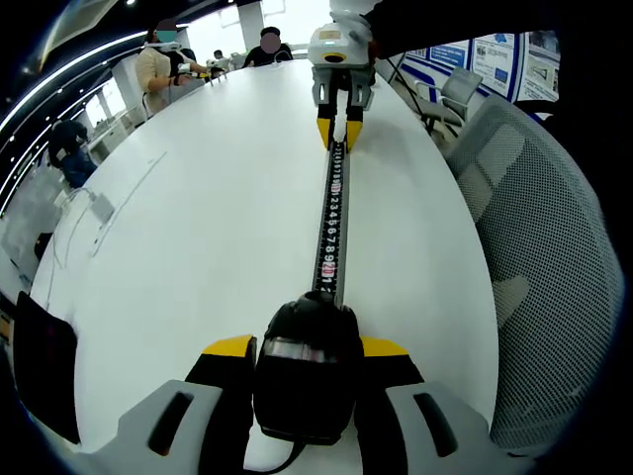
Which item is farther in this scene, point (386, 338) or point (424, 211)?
point (424, 211)

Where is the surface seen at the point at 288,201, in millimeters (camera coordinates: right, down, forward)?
(-28, -47, 243)

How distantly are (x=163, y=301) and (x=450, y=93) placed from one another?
2.423 meters

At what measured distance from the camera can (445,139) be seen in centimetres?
159.9

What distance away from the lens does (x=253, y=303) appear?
0.176 metres

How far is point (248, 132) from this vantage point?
1.217 ft

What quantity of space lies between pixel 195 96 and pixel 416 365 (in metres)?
1.287

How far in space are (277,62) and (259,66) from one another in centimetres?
14.9

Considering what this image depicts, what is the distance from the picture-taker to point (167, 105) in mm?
885

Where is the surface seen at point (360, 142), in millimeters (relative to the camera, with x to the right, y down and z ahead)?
(80, -163, 310)

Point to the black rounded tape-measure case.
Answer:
(306, 380)

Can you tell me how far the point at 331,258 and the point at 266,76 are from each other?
102.8cm

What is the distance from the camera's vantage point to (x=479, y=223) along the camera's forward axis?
22.4cm

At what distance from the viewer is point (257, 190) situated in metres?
0.259

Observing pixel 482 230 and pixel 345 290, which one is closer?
pixel 345 290

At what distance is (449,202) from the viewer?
0.225m

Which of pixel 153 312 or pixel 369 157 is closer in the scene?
pixel 153 312

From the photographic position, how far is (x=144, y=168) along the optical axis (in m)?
0.363
